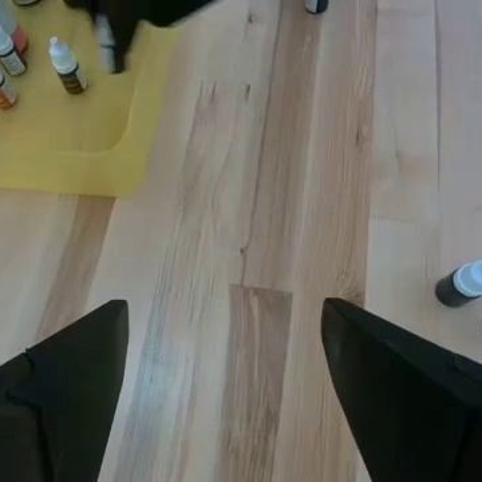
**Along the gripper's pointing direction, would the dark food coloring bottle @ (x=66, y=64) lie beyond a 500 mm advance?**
no

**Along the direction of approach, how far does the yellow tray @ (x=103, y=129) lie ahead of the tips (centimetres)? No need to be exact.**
25 cm

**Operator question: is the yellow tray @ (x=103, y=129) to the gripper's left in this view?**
yes

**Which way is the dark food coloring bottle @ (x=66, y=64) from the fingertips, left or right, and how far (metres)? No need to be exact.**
left by 0.10 m

